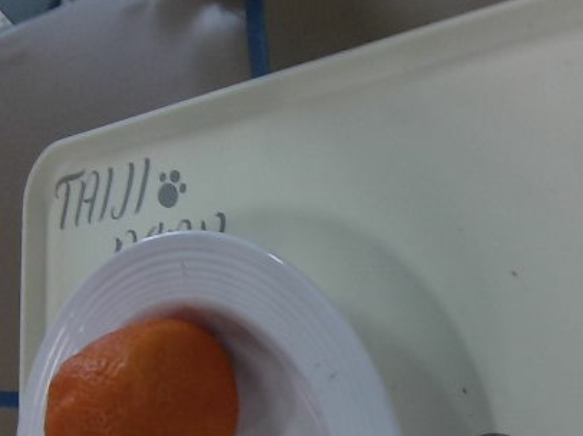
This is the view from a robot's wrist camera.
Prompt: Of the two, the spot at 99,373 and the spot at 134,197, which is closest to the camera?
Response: The spot at 99,373 is the nearer one.

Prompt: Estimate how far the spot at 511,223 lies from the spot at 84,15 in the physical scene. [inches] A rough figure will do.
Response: I'd say 12 in.

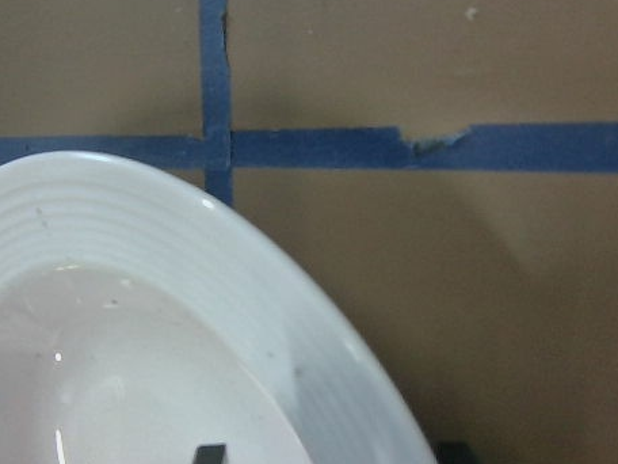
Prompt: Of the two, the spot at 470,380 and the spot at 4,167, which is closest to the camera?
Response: The spot at 470,380 is the nearer one.

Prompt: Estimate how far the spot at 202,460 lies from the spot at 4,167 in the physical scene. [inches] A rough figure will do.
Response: I'd say 4 in.

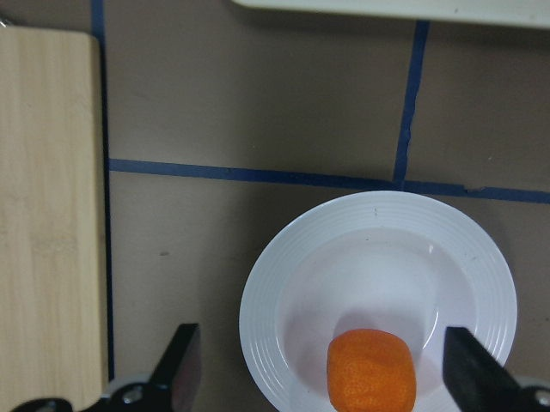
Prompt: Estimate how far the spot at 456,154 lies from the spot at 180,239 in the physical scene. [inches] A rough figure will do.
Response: I'd say 11 in.

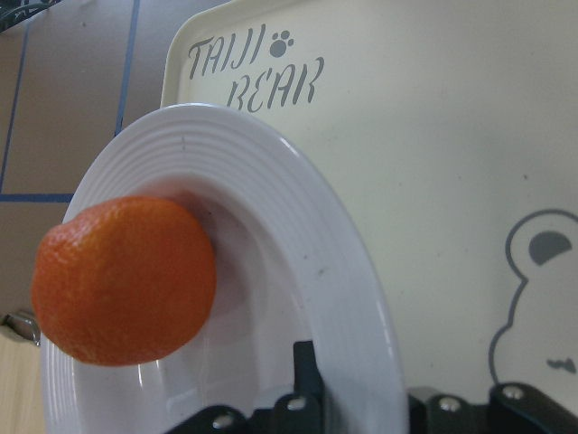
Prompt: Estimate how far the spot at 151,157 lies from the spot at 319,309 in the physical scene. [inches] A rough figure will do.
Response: I'd say 4 in.

